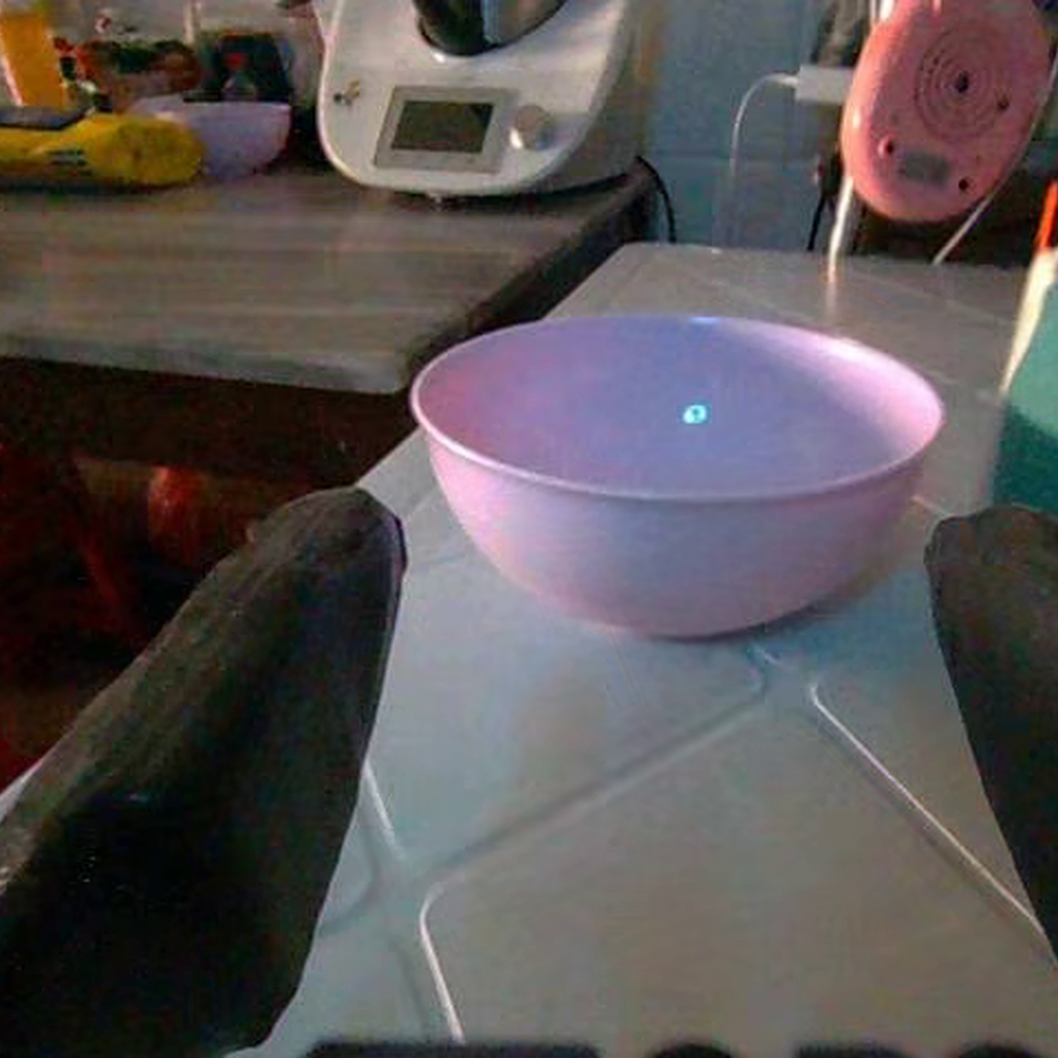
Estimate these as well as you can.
From the lilac bowl to the white kitchen appliance it is 64 centimeters.
To grasp the lilac bowl, the gripper must open about 12 centimeters.
Of the lilac bowl and the white kitchen appliance, nearest the camera position is the lilac bowl.
